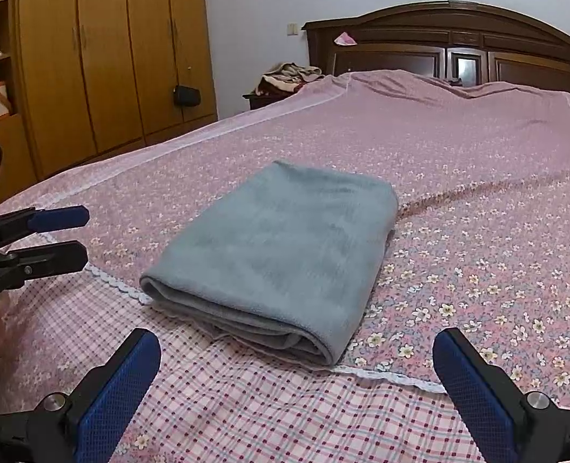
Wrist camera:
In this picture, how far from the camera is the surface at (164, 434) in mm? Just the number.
140
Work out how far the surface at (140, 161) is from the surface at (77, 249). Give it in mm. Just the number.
566
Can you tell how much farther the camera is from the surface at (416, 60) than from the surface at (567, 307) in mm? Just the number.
1551
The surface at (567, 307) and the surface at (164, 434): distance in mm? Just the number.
274
